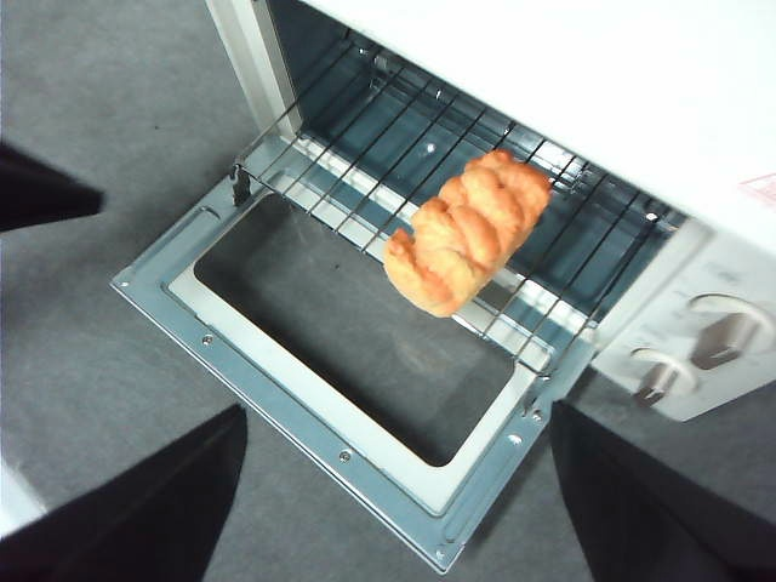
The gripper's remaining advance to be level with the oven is 137 mm.
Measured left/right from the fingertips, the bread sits 39 mm right.
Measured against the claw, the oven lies right.
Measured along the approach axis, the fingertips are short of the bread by 187 mm.
